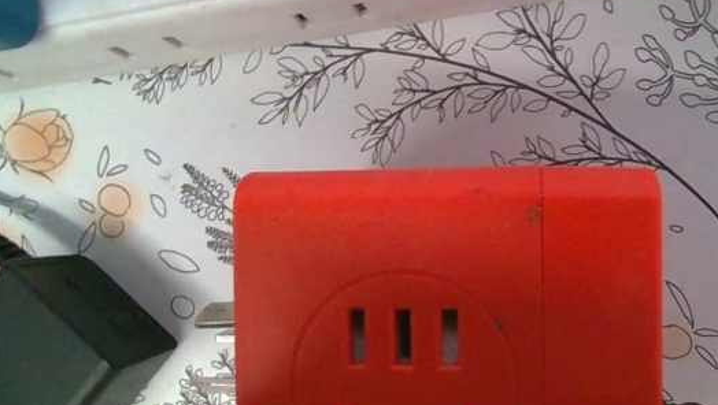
| distance pixel (x=184, y=292) to pixel (x=369, y=186) (cm) | 8.7 |
| distance pixel (x=685, y=34) to pixel (x=363, y=196) (cm) | 9.2 |
| distance pixel (x=546, y=218) to pixel (x=398, y=322) (cm) | 2.4 |
| pixel (x=685, y=34) vs pixel (x=363, y=196) depth delta (cm) | 4.4 |
| pixel (x=398, y=322) depth value (cm) | 7.9 |
